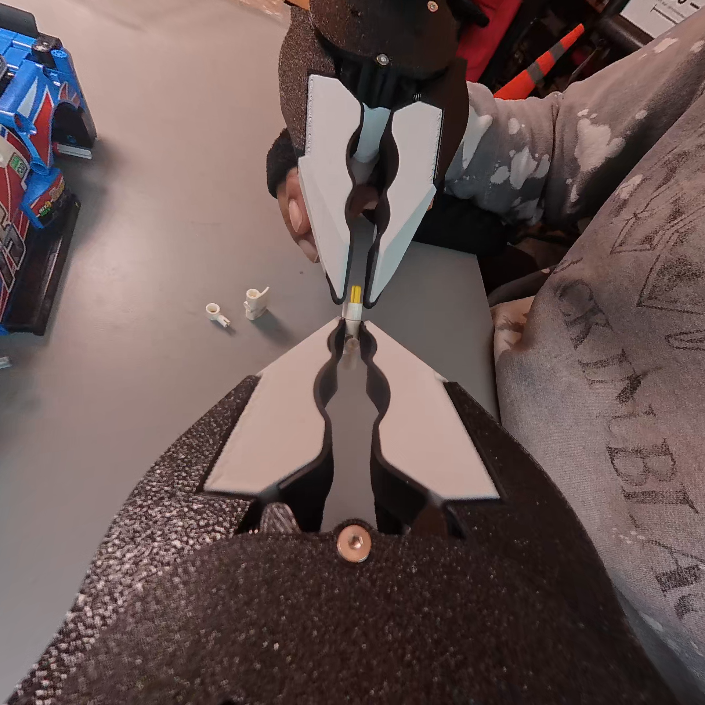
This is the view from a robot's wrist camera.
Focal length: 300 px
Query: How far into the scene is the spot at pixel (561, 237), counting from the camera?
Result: Roughly 165.0 cm.
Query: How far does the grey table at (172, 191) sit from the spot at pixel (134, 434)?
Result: Around 17.7 cm, point to point.
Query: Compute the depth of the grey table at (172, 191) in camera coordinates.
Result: 21.8 cm, roughly.
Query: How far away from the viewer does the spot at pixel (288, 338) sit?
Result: Depth: 19.7 cm.
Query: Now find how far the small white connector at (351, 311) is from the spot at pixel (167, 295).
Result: I get 12.4 cm.
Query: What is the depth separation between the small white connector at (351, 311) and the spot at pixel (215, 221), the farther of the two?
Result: Roughly 8.3 cm.
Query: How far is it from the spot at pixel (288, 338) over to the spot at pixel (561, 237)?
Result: Looks like 199.3 cm.
